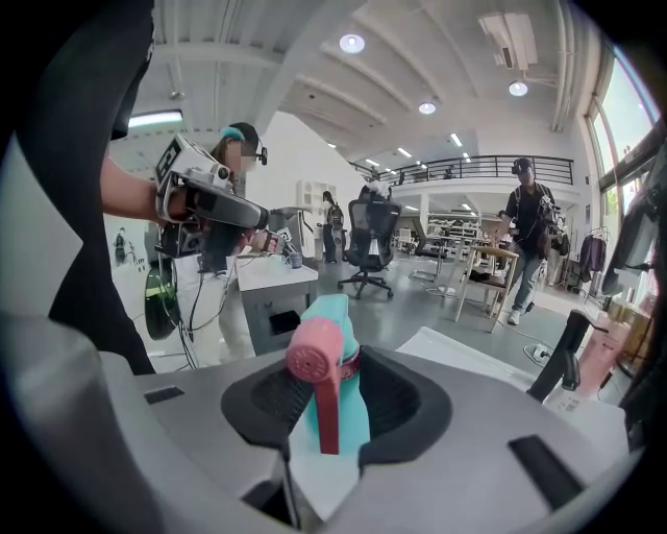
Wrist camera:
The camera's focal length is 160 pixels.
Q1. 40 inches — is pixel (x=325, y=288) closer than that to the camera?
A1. No.

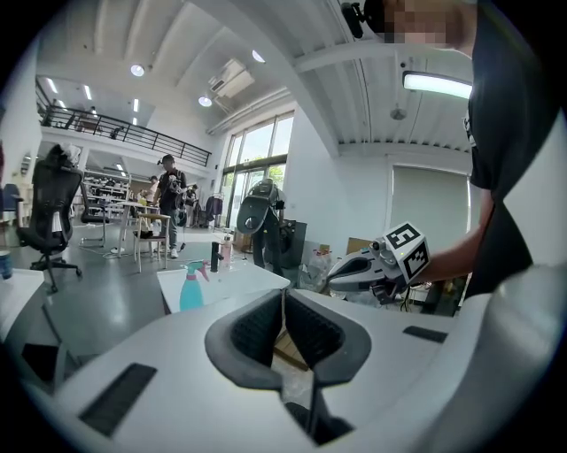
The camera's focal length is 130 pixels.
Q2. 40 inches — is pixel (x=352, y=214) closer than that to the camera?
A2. No.

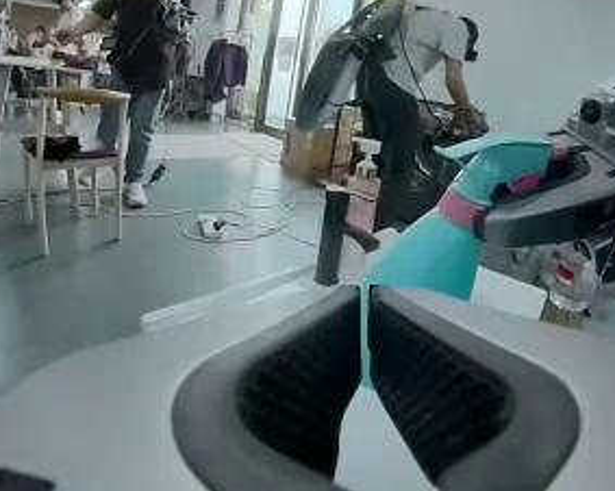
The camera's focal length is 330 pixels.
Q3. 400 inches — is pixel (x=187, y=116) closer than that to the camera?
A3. Yes.

